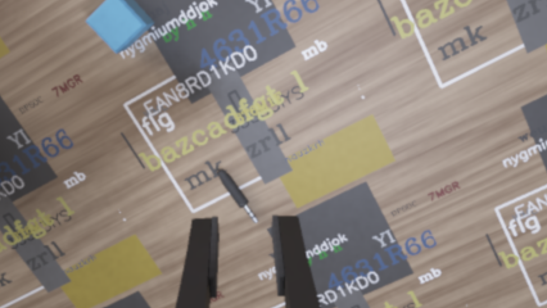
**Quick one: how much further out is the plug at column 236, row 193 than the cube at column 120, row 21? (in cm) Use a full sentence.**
From the viewpoint, the plug at column 236, row 193 is farther than the cube at column 120, row 21 by approximately 5 centimetres.

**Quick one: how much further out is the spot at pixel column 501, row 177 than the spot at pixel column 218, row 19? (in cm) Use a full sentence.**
From the viewpoint, the spot at pixel column 501, row 177 is farther than the spot at pixel column 218, row 19 by approximately 4 centimetres.

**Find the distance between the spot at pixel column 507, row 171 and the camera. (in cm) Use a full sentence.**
In this image, the depth of the spot at pixel column 507, row 171 is roughly 28 centimetres.

